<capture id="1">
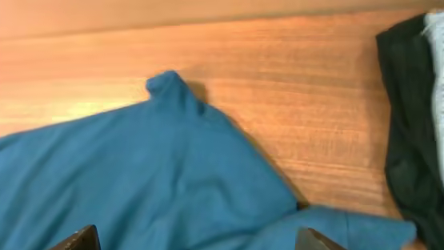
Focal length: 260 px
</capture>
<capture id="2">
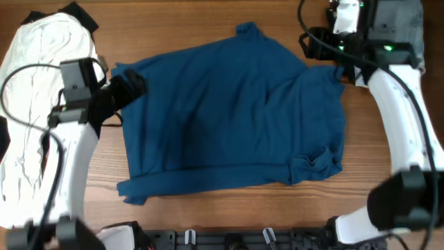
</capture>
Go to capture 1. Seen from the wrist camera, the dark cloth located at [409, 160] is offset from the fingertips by 0.204 m right.
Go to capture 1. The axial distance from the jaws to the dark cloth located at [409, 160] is 0.155 m.
